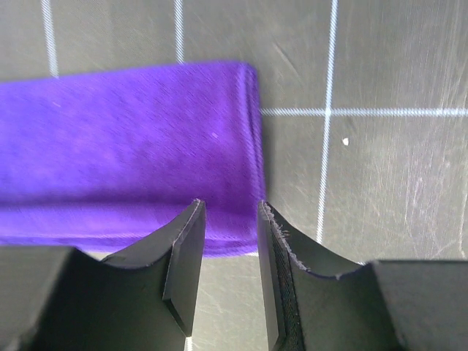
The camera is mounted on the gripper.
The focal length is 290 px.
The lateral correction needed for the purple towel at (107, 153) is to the left.
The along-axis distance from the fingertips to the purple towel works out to 7.3 centimeters.
